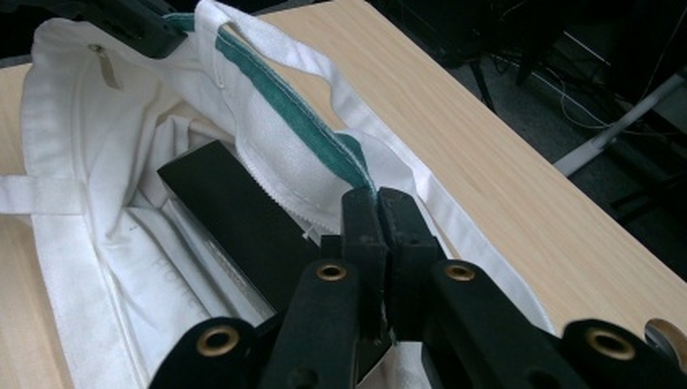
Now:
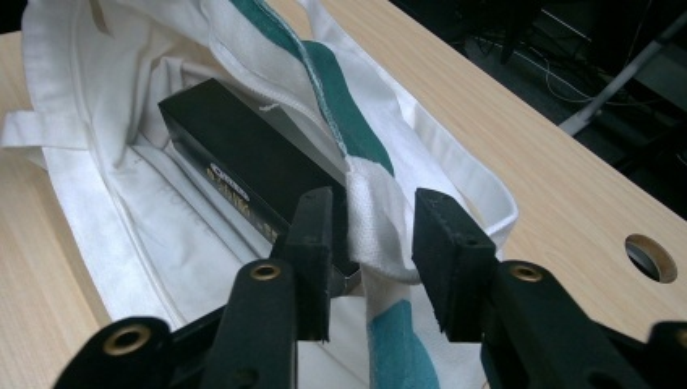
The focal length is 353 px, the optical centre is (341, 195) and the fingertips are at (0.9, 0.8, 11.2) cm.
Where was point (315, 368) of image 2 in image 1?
out of view
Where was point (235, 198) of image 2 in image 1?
[234, 277]
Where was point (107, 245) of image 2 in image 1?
[91, 328]
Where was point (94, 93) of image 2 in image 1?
[94, 150]
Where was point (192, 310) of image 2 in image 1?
out of view
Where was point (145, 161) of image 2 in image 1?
[140, 227]
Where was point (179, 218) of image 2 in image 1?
[172, 297]
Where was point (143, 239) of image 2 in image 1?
[132, 319]
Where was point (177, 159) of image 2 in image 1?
[175, 221]
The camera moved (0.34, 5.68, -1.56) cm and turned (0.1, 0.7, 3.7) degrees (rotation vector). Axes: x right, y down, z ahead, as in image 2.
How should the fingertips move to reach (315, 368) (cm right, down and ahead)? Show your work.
Same point in image 1: out of view, so can't triangulate
Depth by eye ≈ 20.1 cm
Right of the camera = (x - centre x) · depth / focal length = (315 - 341) · 20.1 / 353 = -1.5 cm
Down from the camera = (y - centre y) · depth / focal length = (368 - 195) · 20.1 / 353 = 9.9 cm
From the fingertips = (right, down, depth) - fingertips = (-1.5, 9.9, 20.1) - (0.9, 0.8, 11.2) = (-2.4, 9.1, 8.9) cm
Would closing now pinch that exact spot? no
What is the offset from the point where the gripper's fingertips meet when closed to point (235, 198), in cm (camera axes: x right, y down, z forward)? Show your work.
Same point in image 1: (234, 277)
Lens distortion: small
Corrected for the turn = (234, 277) rotated by (-0.1, -0.7, -3.7) degrees = (235, 285)
Shift in y = 285 - 198 = 87 px
Pixels from centre = 285 - 195 = 90 px
Depth = (focal length · move down - pixels from centre · move ahead) / shift = (353 · 5.68 - 90 · (-1.56)) / 87 = (2005.04 - (-140.4)) / 87 = 2145.44 / 87 = 24.7 cm
Right of the camera = (x - centre x) · depth / focal length = (235 - 341) · 24.7 / 353 = -7.4 cm
Down from the camera = (y - centre y) · depth / focal length = (198 - 195) · 24.7 / 353 = 0.2 cm
From the fingertips = (right, down, depth) - fingertips = (-7.4, 0.2, 24.7) - (0.9, 0.8, 11.2) = (-8.3, -0.6, 13.5) cm
Would closing now pinch that exact spot? no
